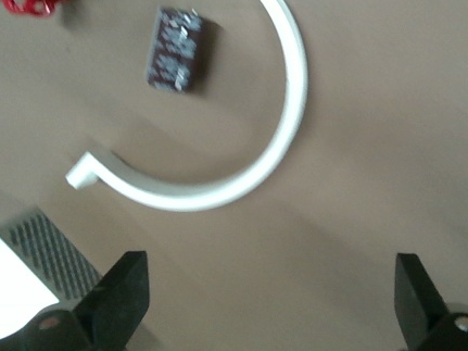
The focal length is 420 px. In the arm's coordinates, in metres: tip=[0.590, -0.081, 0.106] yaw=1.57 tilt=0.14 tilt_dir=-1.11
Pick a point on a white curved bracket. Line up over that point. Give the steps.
White curved bracket: at (295, 97)
Spot straight below the gripper: (303, 186)
Offset right in the image ≈ 0.000 m
Offset up in the image ≈ 0.060 m
Image right, in the arm's axes = (cos(yaw), sin(yaw)) = (cos(1.57), sin(1.57)) = (0.001, 1.000)
Image up, in the arm's axes = (-sin(yaw), cos(yaw)) = (-1.000, 0.001)
Move = offset right · image right + offset up · image up = 0.000 · (0.001, 1.000) + 0.060 · (-1.000, 0.001) = (-0.060, 0.000) m
New position = tip + move = (0.590, -0.081) + (-0.060, 0.000) = (0.530, -0.081) m
Distance to move = √((-0.060)² + 0.000²) = 0.060 m
Lined up before the move (within 0.02 m)? 0.060 ≥ 0.02, so no
